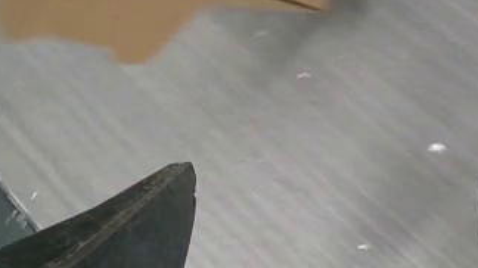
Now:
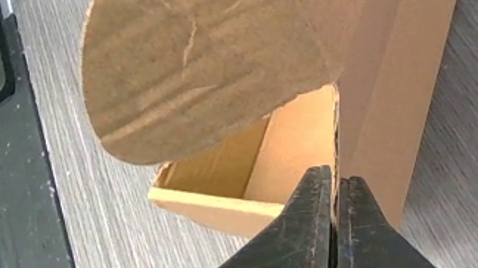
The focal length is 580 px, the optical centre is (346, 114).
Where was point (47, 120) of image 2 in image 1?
out of view
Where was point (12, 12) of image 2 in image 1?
out of view
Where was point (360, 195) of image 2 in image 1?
on the gripper
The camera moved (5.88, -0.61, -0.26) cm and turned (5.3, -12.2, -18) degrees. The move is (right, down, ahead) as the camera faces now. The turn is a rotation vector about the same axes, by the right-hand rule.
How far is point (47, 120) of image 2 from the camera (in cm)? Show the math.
Match in image 1: out of view, so can't triangulate
Estimated depth ≈ 39.5 cm
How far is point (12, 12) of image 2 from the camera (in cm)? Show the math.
Match in image 1: out of view, so can't triangulate
Estimated depth ≈ 44.7 cm
